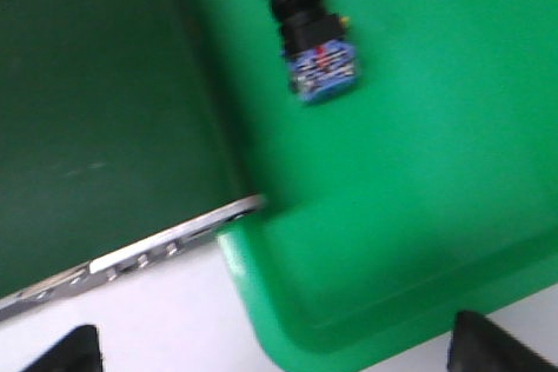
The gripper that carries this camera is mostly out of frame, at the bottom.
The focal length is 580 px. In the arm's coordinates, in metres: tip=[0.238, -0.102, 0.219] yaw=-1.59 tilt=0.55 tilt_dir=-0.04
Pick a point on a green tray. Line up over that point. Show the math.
Green tray: at (478, 173)
Going straight down, the gripper lands at: (279, 335)
Error right in the image ≈ 0.114 m
Error up in the image ≈ 0.086 m
Image right, in the arm's axes = (cos(yaw), sin(yaw)) = (cos(-1.59), sin(-1.59)) = (-0.019, -1.000)
Image up, in the arm's axes = (-sin(yaw), cos(yaw)) = (1.000, -0.019)
Move = error right × image right + error up × image up = 0.114 × (-0.019, -1.000) + 0.086 × (1.000, -0.019) = (0.084, -0.116) m
New position = tip + move = (0.238, -0.102) + (0.084, -0.116) = (0.322, -0.218) m
Length of the move = √(0.084² + (-0.116)²) = 0.143 m
Lined up already (within 0.02 m)? 0.143 ≥ 0.02, so no
